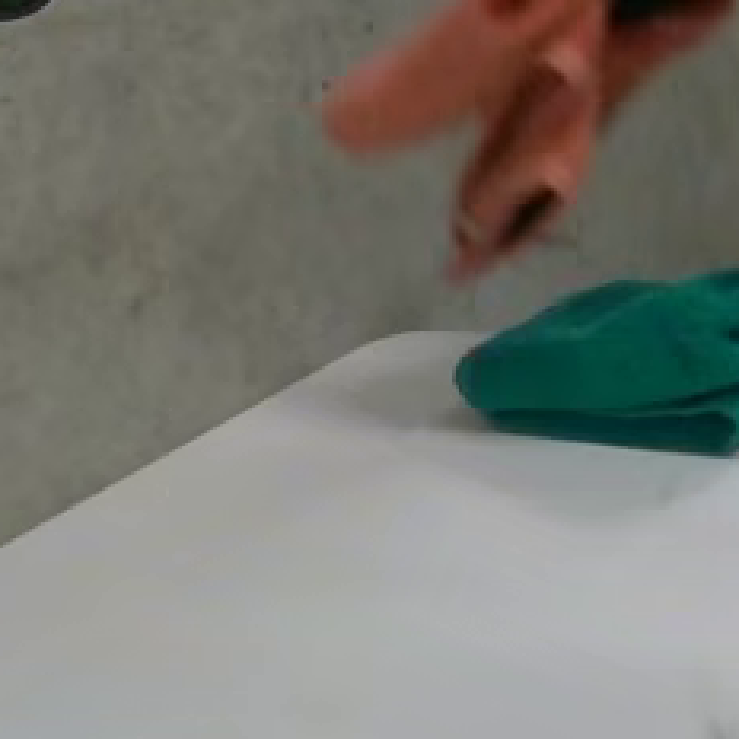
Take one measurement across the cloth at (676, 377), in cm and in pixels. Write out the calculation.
Real size ≈ 9.0 cm
Opposite edges: (666, 286), (685, 451)
Size in the image = √((685 − 666)² + (451 − 286)²) = 166 px
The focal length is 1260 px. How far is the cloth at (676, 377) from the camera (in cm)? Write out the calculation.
Depth = focal length × real size ÷ size in the image = 1260 × 9.0 ÷ 166 = 68.3 cm
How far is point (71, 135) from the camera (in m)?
0.822
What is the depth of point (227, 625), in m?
0.611
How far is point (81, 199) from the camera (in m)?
0.830
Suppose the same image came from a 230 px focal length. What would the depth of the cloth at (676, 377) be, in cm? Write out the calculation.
Depth = focal length × real size ÷ size in the image = 230 × 9.0 ÷ 166 = 12.5 cm
